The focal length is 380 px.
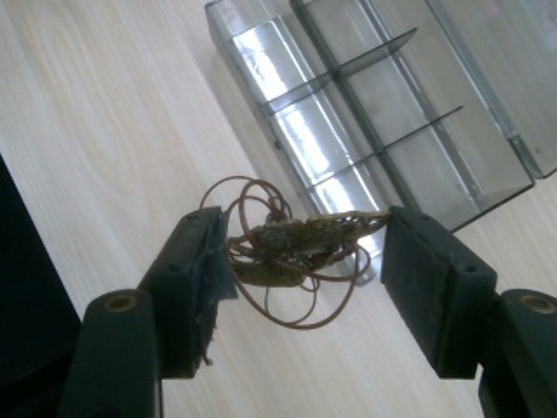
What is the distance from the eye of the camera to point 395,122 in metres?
0.265

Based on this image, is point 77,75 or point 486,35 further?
point 486,35

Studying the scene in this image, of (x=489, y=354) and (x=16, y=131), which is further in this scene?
(x=16, y=131)

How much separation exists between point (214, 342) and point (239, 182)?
0.105m

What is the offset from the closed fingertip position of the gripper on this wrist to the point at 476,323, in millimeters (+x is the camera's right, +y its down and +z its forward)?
(31, 15, -42)

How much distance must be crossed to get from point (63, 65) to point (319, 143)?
180 mm

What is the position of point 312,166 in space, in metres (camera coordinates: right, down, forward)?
(0.023, -0.029, 0.257)

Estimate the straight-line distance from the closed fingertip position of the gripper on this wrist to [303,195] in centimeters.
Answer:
14.3

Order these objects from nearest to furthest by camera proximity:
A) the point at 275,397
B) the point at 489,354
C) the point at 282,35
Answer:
the point at 489,354 < the point at 275,397 < the point at 282,35

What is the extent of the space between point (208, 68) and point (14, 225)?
0.192m

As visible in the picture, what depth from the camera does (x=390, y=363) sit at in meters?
0.251

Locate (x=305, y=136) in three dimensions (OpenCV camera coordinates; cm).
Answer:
(1.8, -4.9, 25.8)

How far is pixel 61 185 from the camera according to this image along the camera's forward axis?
0.793 feet

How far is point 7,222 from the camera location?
0.932 ft

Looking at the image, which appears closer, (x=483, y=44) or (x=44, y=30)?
(x=44, y=30)

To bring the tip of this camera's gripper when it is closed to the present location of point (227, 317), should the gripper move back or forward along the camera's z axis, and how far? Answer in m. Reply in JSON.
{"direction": "forward", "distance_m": 0.131}

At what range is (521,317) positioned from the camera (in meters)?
0.062

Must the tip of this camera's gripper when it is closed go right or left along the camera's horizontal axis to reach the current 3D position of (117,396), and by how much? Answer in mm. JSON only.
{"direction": "left", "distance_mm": 26}

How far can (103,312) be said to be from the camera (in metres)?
0.063

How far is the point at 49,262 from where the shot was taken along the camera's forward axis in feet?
0.890

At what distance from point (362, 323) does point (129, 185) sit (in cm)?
17.8

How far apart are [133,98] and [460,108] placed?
22.7cm

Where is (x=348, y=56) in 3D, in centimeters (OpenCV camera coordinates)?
(4.9, -10.6, 26.5)

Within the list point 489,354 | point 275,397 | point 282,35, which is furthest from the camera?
point 282,35

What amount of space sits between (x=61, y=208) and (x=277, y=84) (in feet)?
0.540

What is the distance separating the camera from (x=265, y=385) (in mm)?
242

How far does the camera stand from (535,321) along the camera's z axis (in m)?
0.062
